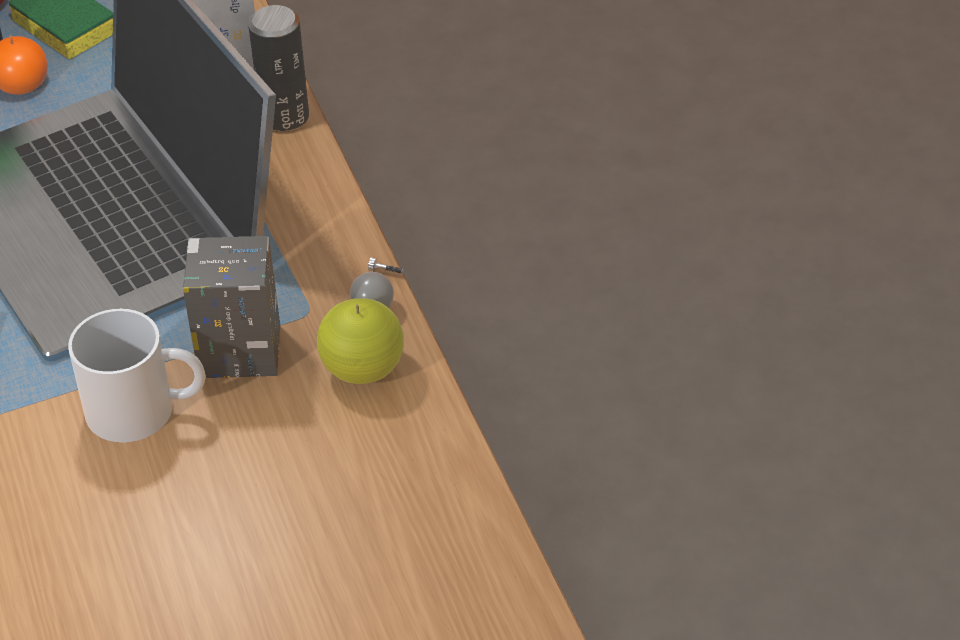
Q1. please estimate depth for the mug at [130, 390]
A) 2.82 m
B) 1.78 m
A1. B) 1.78 m

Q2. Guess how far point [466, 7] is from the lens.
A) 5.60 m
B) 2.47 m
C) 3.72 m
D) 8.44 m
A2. C) 3.72 m

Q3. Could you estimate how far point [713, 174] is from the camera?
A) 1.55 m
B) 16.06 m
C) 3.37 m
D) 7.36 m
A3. C) 3.37 m

